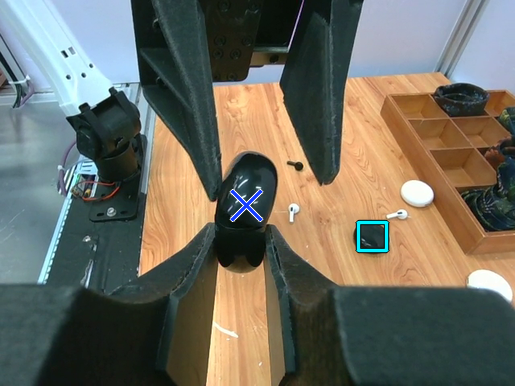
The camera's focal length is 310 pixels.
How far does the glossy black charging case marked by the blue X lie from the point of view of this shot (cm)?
11.7 centimetres
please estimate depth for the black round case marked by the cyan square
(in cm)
44.0 centimetres
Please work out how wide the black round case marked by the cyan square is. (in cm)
4.8 centimetres
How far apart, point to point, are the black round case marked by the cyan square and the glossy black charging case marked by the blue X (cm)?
37.0 centimetres
